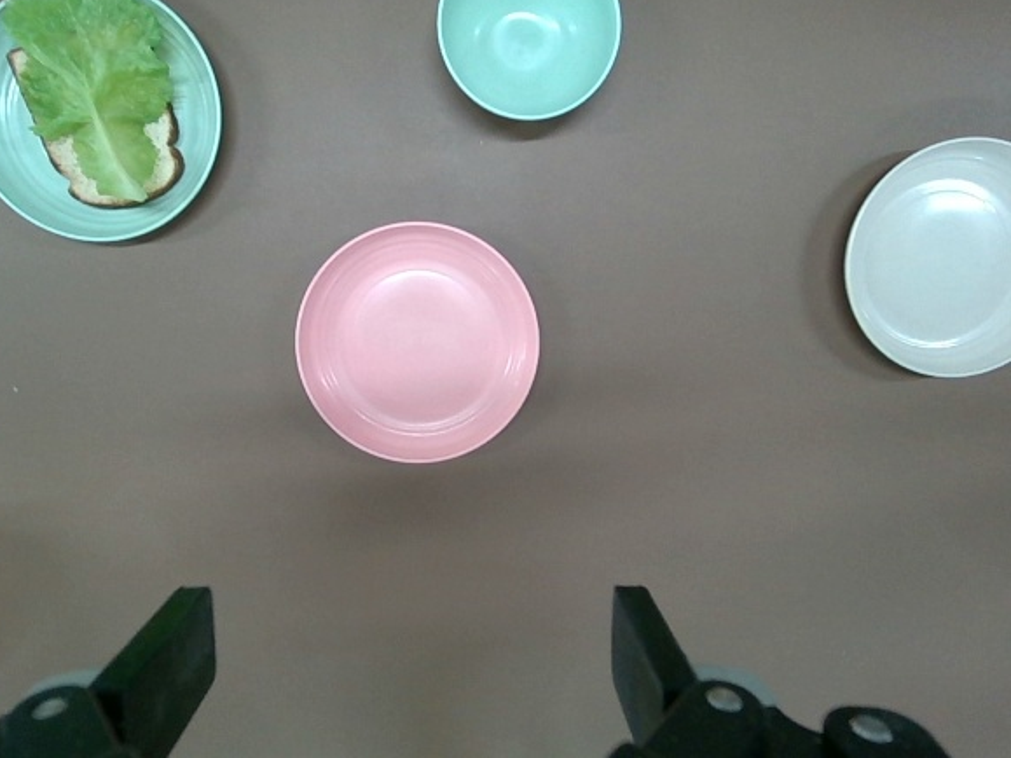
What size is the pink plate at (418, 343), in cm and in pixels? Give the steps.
Real span ≈ 19.9 cm
Edge pixels: (295, 343), (538, 343)
Span in the image = 538 - 295 = 243 px
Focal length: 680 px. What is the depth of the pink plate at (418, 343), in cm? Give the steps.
Depth = focal length * real span / span in the image = 680 * 19.9 / 243 = 55.7 cm
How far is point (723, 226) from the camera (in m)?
0.568
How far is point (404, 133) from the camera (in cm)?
55.4
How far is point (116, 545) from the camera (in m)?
0.594
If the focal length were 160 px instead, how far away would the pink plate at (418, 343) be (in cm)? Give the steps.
Depth = focal length * real span / span in the image = 160 * 19.9 / 243 = 13.1 cm
